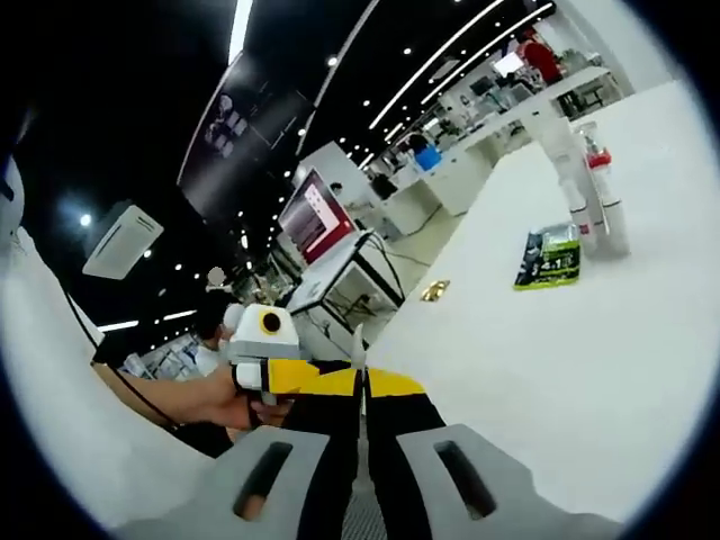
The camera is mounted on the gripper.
Operator: Depth of the point at x=405, y=97 from the viewer?
Robot: About 476 centimetres.
Operator: How far does the point at x=308, y=150 lie from the point of view of this shot?
Robot: Maybe 464 centimetres.
Operator: Depth-wise, the point at x=358, y=275 or the point at x=431, y=212: which comes first?
Robot: That would be the point at x=358, y=275.
Operator: Let me know the depth of the point at x=488, y=342.
Robot: Approximately 29 centimetres.
Operator: Which one is farther, camera-wise: the point at x=372, y=352 or the point at x=344, y=137?
Robot: The point at x=344, y=137 is further.
Operator: How far is the point at x=372, y=352 located from the point at x=431, y=212?
Robot: Roughly 390 centimetres.
Operator: Kindly provide the distance between the point at x=488, y=342 and the point at x=344, y=137.
Robot: Somewhere around 567 centimetres.
Operator: how far apart the point at x=358, y=275 and the point at x=308, y=150
Robot: Around 375 centimetres.
